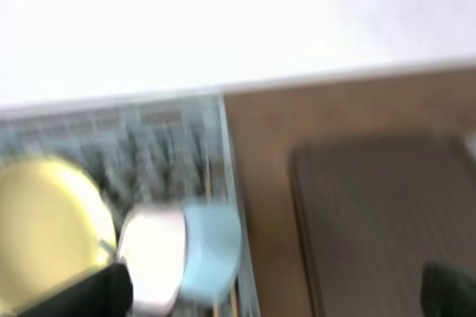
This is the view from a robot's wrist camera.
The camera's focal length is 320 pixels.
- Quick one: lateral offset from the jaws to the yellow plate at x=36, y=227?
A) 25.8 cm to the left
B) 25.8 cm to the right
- A
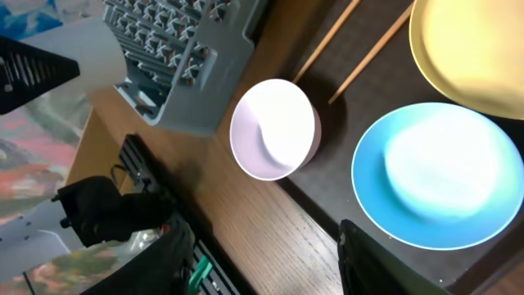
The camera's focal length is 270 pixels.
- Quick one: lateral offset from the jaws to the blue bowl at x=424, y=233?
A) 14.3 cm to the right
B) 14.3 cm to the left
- A
